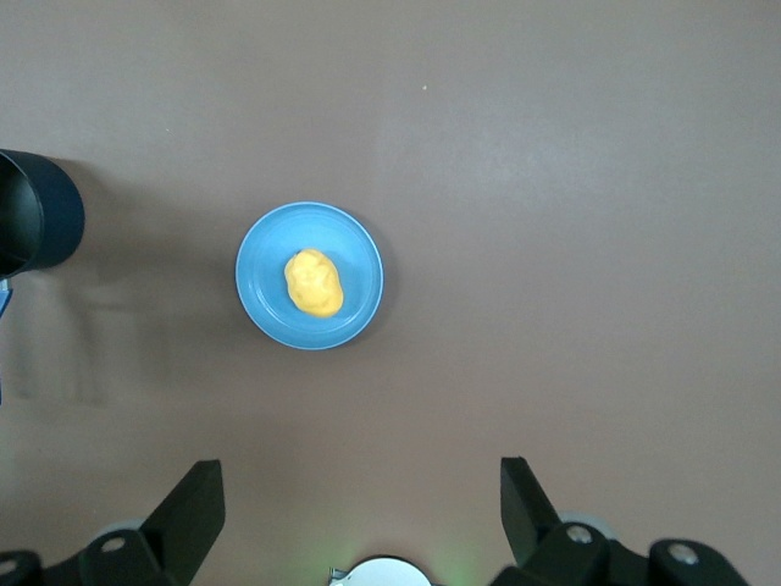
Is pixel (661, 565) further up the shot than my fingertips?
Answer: No.
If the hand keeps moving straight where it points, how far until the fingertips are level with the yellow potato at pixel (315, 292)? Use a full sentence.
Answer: The yellow potato at pixel (315, 292) lies ahead of the gripper tips, along the gripper axis, by 43.9 cm.
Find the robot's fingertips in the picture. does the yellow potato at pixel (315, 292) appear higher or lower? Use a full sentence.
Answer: The yellow potato at pixel (315, 292) is higher in the picture.
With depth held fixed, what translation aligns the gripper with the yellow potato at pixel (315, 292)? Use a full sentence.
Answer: The alignment correction needed for the yellow potato at pixel (315, 292) in the gripper's own frame is 8.4 cm to the left and 1.2 cm up.
